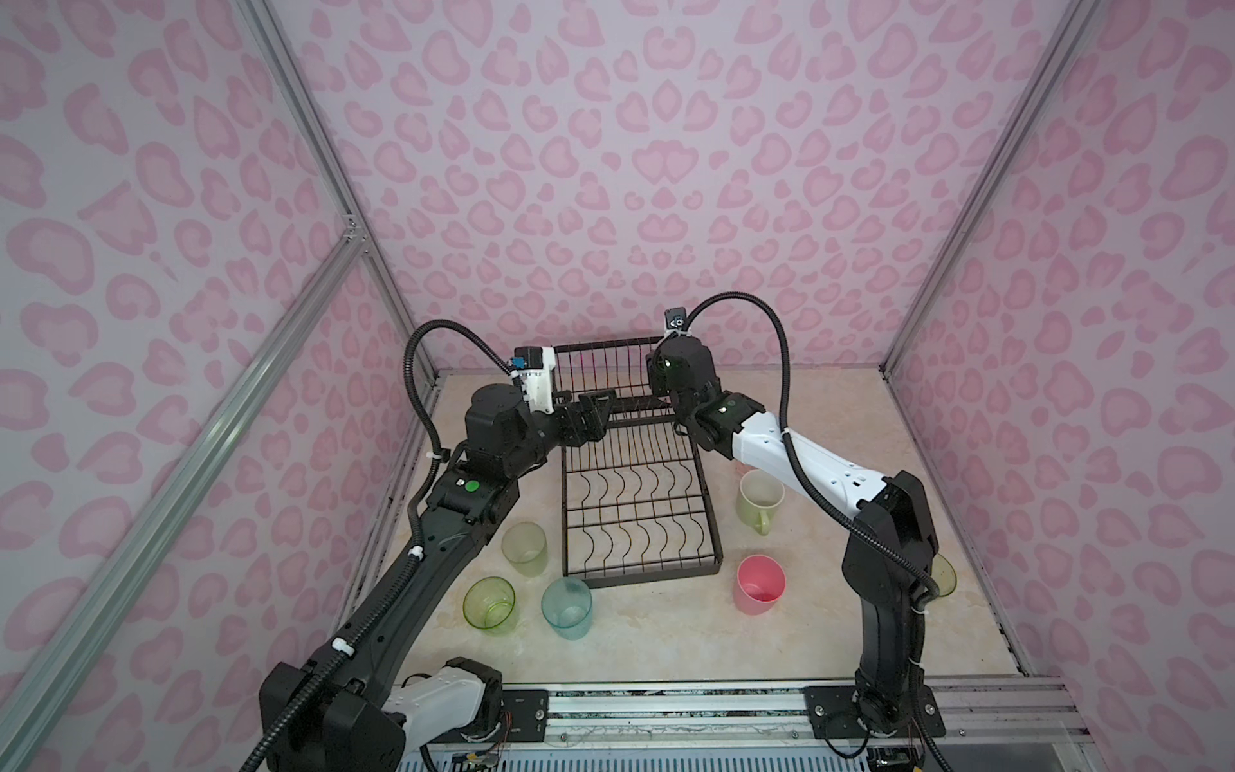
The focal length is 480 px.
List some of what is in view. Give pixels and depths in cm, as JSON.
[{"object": "pink cup", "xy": [760, 581], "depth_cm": 85.9}, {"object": "aluminium frame diagonal bar", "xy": [349, 249], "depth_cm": 88.6}]
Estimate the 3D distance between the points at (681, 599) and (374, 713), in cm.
57.0
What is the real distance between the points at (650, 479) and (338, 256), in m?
0.725
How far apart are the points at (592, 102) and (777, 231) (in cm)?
43.1
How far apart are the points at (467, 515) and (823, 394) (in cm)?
95.0
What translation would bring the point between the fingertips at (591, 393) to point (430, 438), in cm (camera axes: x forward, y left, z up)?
-15.5, 18.1, -6.0
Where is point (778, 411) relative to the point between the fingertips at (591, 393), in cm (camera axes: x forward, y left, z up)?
-12.2, -25.1, -2.8
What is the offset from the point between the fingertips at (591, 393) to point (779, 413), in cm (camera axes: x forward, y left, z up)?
-12.6, -25.0, -3.1
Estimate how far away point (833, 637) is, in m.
0.833
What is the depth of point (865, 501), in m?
0.506
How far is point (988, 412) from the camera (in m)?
0.944
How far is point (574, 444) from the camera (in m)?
0.656
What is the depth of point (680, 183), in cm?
91.2
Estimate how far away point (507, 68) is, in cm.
77.5
